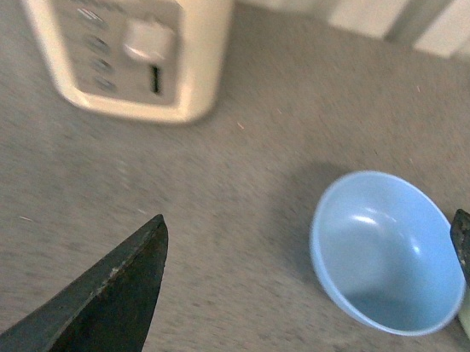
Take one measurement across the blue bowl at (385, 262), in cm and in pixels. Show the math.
Physical size ≈ 13.9 cm
Opposite edges: (362, 171), (405, 335)
Apparent size = √((405 − 362)² + (335 − 171)²) = 170 px
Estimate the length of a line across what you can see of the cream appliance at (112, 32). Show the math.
Physical size ≈ 14.1 cm
Opposite edges: (35, 32), (227, 32)
Apparent size = 227 − 35 = 192 px
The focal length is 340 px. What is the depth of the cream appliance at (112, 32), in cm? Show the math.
Distance = focal length × physical size ÷ apparent size = 340 × 14.1 ÷ 192 = 25.0 cm
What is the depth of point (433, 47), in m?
0.575
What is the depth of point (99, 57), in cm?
26.6
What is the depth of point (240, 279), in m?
0.294
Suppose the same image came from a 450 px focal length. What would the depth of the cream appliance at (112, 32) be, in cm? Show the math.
Distance = focal length × physical size ÷ apparent size = 450 × 14.1 ÷ 192 = 33.0 cm
